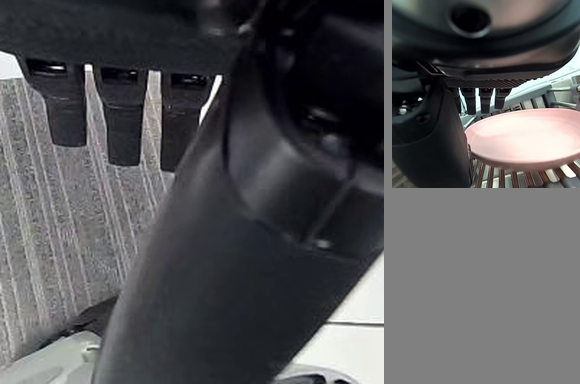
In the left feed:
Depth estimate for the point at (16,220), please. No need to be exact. 60 cm
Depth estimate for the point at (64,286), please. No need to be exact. 60 cm
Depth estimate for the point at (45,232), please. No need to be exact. 61 cm
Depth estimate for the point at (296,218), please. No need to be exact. 5 cm
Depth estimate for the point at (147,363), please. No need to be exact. 7 cm
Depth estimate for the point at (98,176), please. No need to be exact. 64 cm
